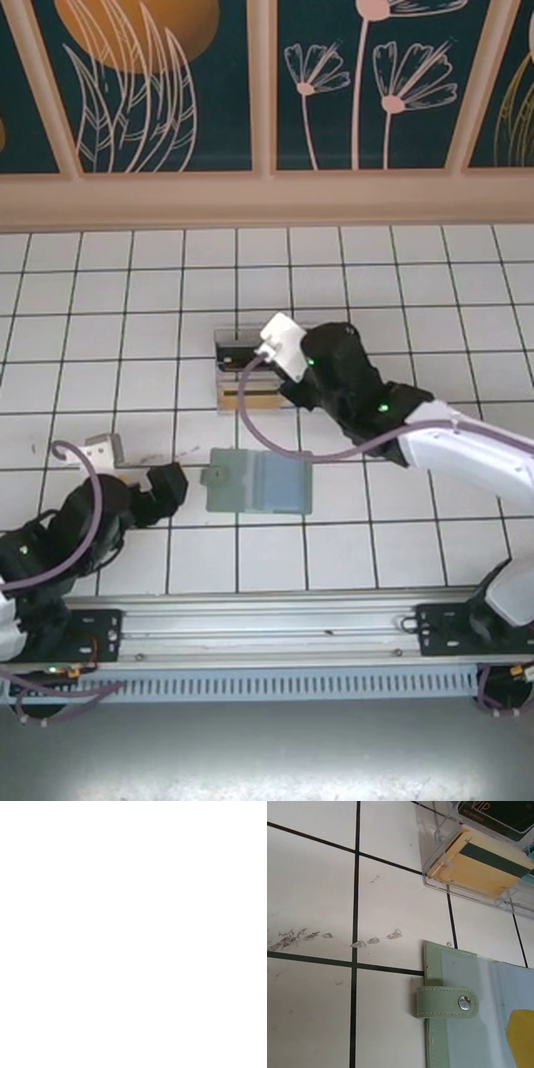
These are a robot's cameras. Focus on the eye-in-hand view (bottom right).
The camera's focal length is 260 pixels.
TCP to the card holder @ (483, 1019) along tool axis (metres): 0.08
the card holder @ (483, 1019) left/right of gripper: right
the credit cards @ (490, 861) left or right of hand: right
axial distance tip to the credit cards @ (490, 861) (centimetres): 17
